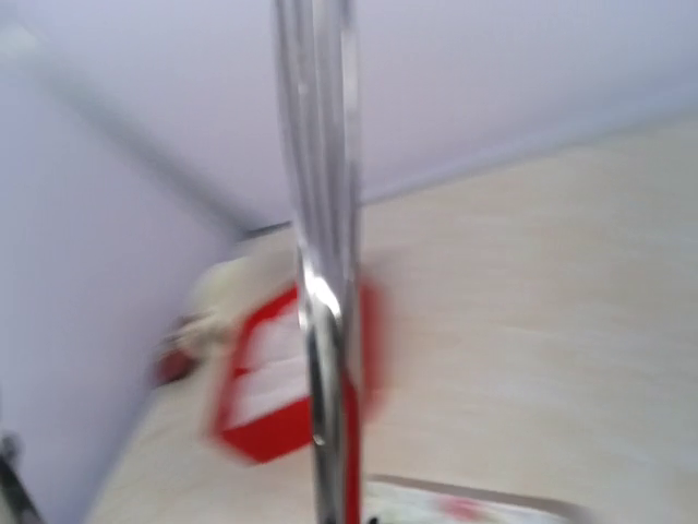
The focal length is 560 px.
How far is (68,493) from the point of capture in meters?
0.811

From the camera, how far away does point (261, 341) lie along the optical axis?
684 mm

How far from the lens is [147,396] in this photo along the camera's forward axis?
0.925 meters

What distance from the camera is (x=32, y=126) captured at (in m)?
0.856

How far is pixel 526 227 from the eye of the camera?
1.733 ft

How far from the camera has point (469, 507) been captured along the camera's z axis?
0.359 meters

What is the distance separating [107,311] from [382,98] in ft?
1.916

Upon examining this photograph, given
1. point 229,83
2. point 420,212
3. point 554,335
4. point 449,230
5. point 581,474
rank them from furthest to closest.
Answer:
point 229,83, point 420,212, point 449,230, point 554,335, point 581,474

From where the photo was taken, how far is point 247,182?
37.97 inches

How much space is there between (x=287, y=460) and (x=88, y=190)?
0.618m

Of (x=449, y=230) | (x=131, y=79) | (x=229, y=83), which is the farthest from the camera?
(x=131, y=79)

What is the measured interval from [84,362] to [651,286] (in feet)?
2.724

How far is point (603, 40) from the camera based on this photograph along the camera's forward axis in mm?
468

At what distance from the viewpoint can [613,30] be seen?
455mm

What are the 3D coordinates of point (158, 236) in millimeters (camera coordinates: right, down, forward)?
(-337, -48, 984)

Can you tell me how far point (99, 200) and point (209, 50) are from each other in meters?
0.362

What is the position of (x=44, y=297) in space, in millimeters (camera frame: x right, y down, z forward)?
(-487, 57, 838)

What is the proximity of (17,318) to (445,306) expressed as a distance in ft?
2.213

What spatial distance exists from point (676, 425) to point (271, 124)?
658 mm

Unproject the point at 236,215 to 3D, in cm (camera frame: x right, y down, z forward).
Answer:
(-20.9, -9.1, 106.9)

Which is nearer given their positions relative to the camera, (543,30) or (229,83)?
(543,30)

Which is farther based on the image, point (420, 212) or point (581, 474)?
point (420, 212)

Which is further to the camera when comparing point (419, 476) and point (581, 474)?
point (419, 476)
